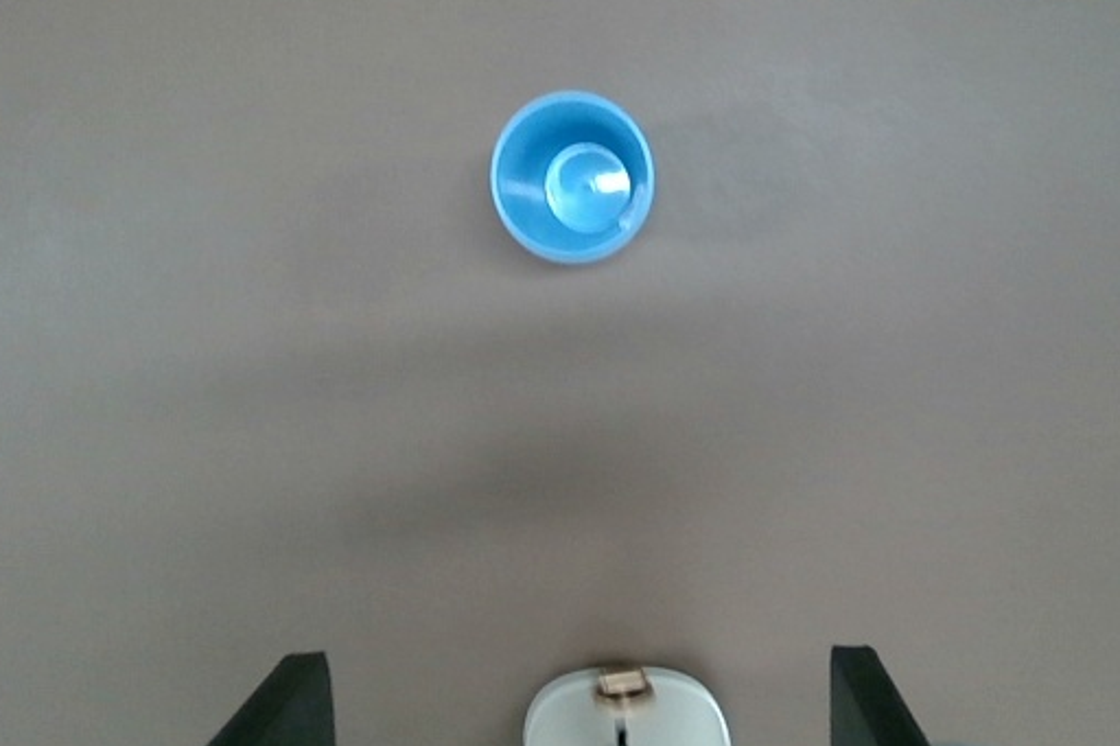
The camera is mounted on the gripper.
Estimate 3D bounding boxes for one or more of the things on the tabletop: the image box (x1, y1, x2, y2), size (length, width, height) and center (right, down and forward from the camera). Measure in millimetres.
blue plastic cup: [490, 92, 654, 265], [87, 86, 90], [10, -108, 485] mm

